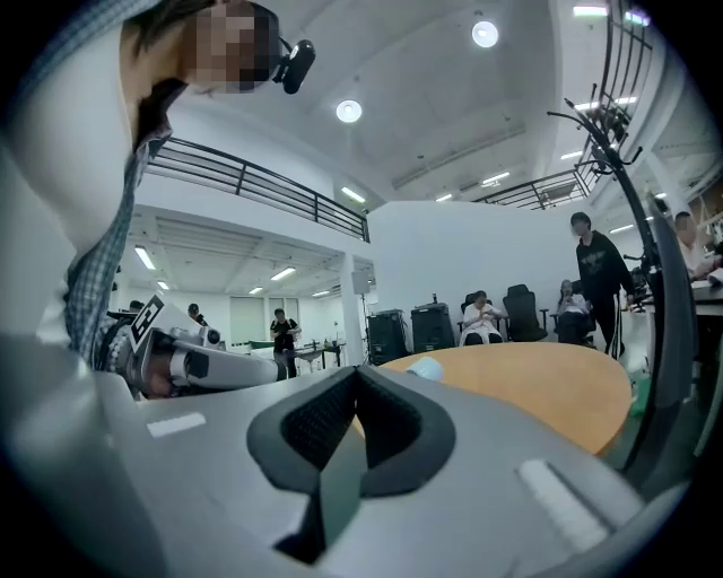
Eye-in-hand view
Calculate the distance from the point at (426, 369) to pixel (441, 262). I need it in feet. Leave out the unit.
9.2
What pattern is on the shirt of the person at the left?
It has a checked pattern.
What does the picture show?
A fisheye view from a gripper in a large white indoor space, with a rounded wooden table, several people, office chairs and a railed upper level.
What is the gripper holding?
Nothing
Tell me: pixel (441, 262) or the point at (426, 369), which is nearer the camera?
point at (426, 369)
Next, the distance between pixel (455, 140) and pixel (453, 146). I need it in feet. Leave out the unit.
0.7
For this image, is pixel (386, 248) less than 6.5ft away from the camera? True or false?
False
